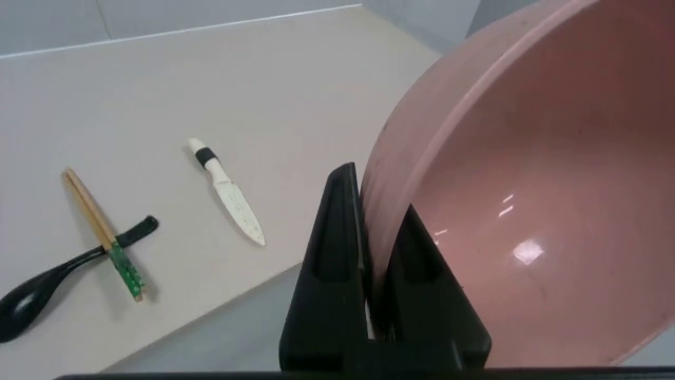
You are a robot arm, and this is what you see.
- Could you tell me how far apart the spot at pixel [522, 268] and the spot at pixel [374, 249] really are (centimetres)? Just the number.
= 10.4
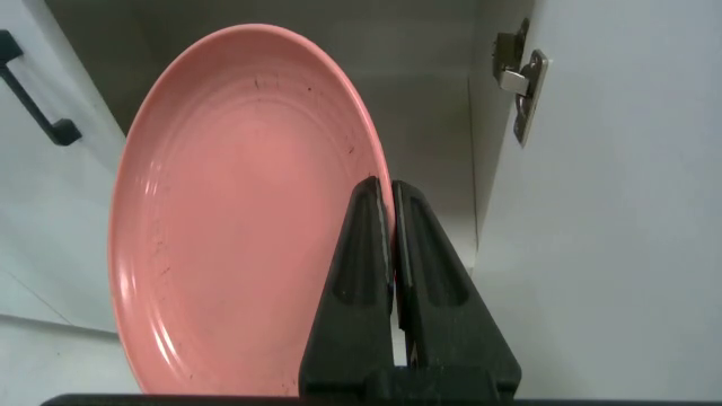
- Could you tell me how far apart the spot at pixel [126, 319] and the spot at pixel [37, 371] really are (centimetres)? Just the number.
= 81.6
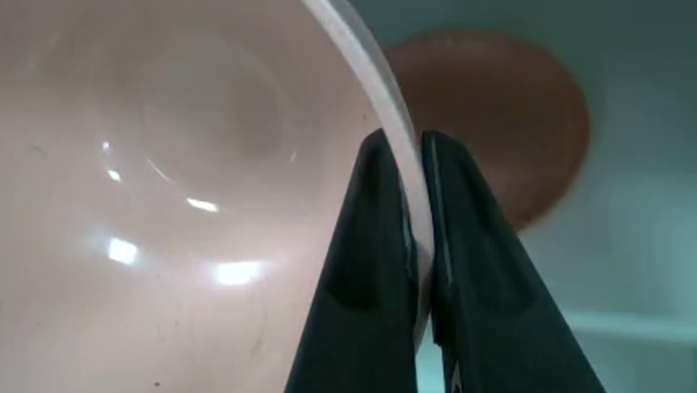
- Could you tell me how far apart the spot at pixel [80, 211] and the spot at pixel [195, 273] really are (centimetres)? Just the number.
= 4.4
